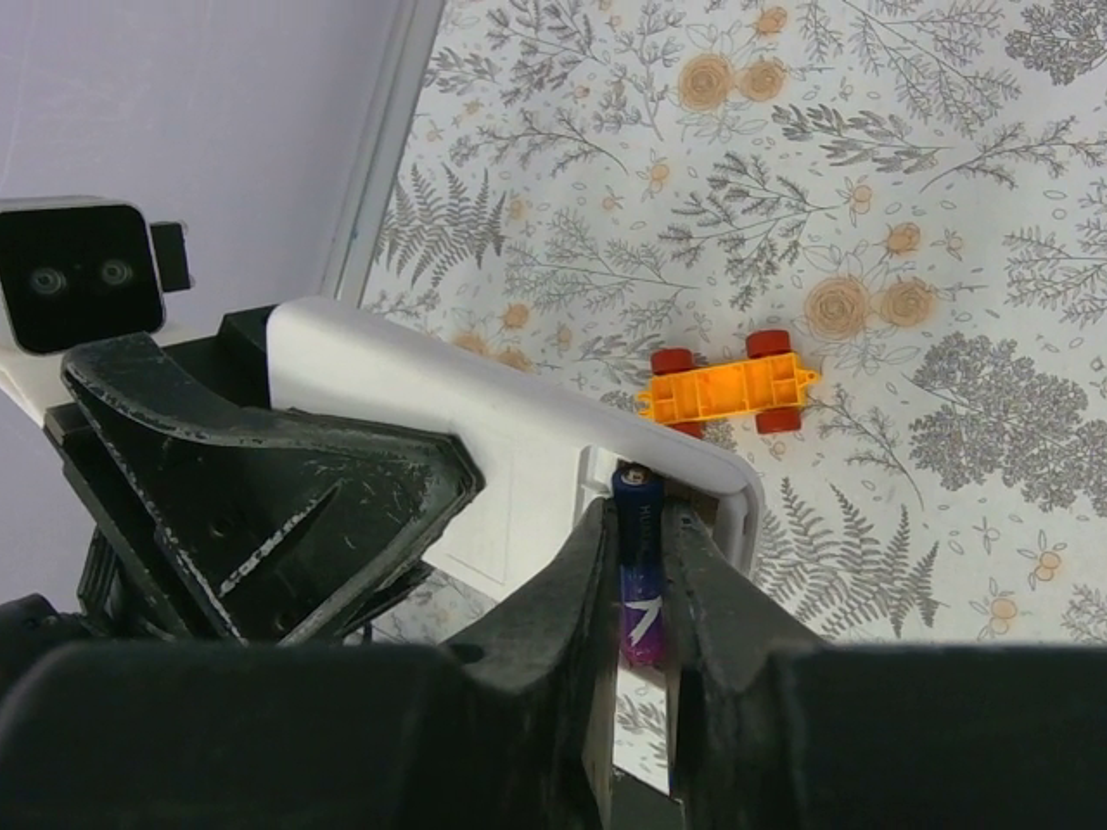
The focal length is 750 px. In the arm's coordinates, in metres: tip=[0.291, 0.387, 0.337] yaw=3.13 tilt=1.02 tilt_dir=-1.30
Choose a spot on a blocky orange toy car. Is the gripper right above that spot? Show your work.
Blocky orange toy car: pixel (758, 384)
Going straight down, the gripper lands at: (875, 492)
Error right in the image ~ -0.064 m
Error up in the image ~ 0.066 m
Image right, in the arm's axes = (cos(yaw), sin(yaw)) = (cos(3.13), sin(3.13)) = (-1.000, 0.012)
Image up, in the arm's axes = (-sin(yaw), cos(yaw)) = (-0.012, -1.000)
Move = error right * image right + error up * image up = -0.064 * (-1.000, 0.012) + 0.066 * (-0.012, -1.000) = (0.063, -0.067) m
Target = tip + move = (0.291, 0.387) + (0.063, -0.067) = (0.354, 0.320) m
Distance to move = sqrt(0.063**2 + (-0.067)**2) = 0.092 m
Lined up (within 0.02 m)? 0.092 >= 0.02, so no
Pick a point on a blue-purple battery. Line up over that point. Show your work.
Blue-purple battery: pixel (635, 483)
Going straight down, the gripper lands at: (875, 492)
Error right in the image ~ 0.005 m, after correcting for the viewing angle (in raw pixels, the point is left of the landing spot)
Error up in the image ~ 0.006 m
Image right, in the arm's axes = (cos(yaw), sin(yaw)) = (cos(3.13), sin(3.13)) = (-1.000, 0.012)
Image up, in the arm's axes = (-sin(yaw), cos(yaw)) = (-0.012, -1.000)
Move = error right * image right + error up * image up = 0.005 * (-1.000, 0.012) + 0.006 * (-0.012, -1.000) = (-0.005, -0.006) m
Target = tip + move = (0.291, 0.387) + (-0.005, -0.006) = (0.286, 0.381) m
Distance to move = sqrt((-0.005)**2 + (-0.006)**2) = 0.008 m
Lined up to begin with (within 0.02 m)? 0.008 < 0.02, so yes
